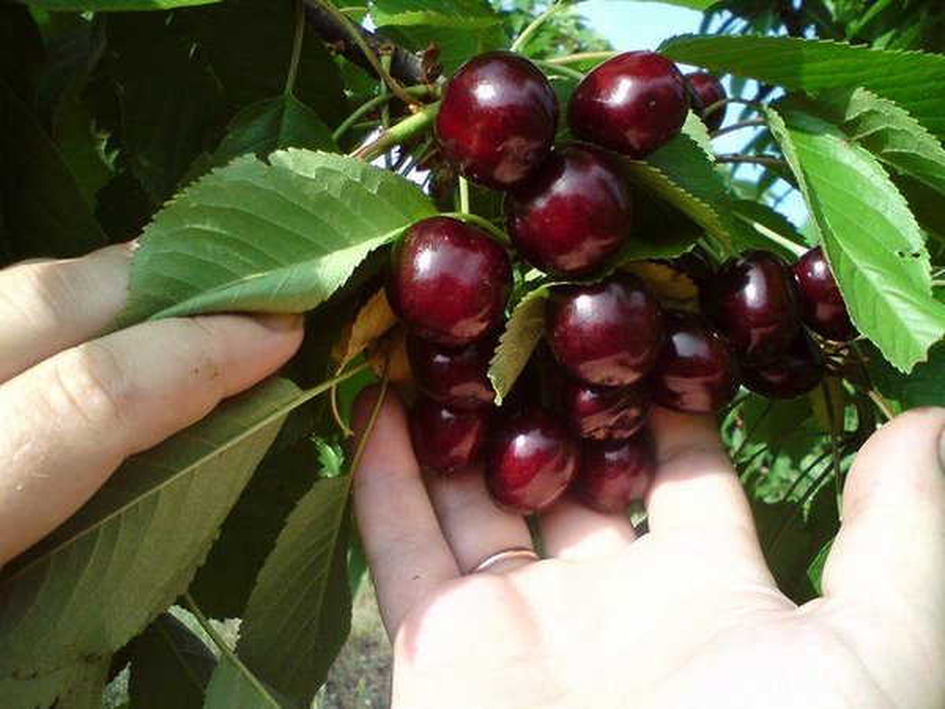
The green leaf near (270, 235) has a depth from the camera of 31 cm.
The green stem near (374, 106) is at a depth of 35 cm.
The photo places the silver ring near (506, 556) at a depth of 37 cm.
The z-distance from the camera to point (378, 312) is 33 cm.
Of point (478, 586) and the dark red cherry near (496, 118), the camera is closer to the dark red cherry near (496, 118).
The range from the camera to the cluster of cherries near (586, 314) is 31 cm.
